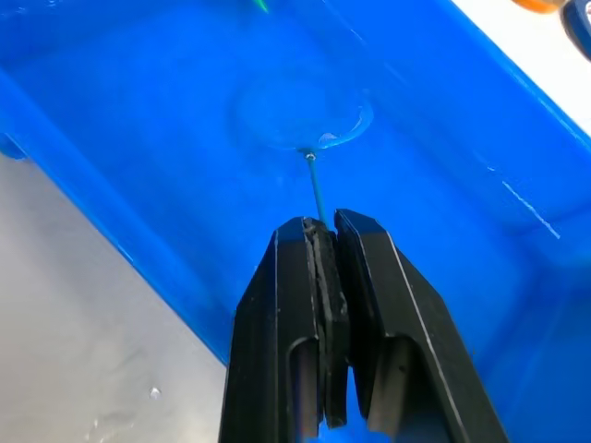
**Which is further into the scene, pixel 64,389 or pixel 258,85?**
pixel 258,85

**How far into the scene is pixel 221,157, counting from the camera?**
7.3 inches

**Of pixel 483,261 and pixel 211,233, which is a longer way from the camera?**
pixel 483,261

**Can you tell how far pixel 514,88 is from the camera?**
7.4 inches

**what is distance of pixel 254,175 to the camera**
7.3 inches

